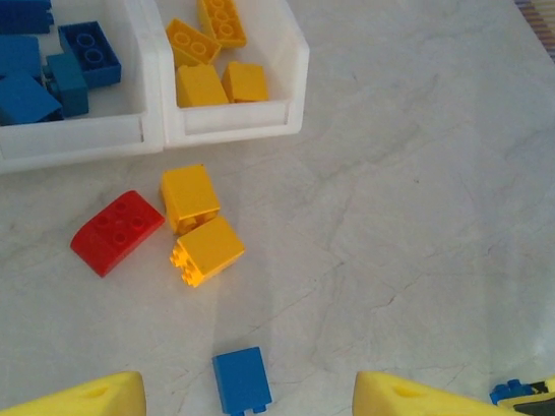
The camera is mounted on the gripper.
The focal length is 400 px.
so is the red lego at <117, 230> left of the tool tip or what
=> yep
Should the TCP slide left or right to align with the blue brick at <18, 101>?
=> left
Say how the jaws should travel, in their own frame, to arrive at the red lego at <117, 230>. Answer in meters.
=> left: 0.089 meters, then down: 0.040 meters, then forward: 0.182 meters
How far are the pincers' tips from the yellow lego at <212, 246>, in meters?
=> about 0.190 meters
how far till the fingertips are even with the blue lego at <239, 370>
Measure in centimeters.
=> about 13.7 centimeters
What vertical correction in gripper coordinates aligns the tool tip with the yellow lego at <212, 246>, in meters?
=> down: 0.052 meters
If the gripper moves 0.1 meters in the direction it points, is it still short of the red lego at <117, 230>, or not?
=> yep
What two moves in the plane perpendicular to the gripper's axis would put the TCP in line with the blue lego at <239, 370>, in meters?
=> left: 0.005 meters, then down: 0.124 meters
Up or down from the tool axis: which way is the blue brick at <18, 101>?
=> up
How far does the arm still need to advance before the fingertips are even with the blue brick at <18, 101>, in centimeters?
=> about 21.6 centimeters
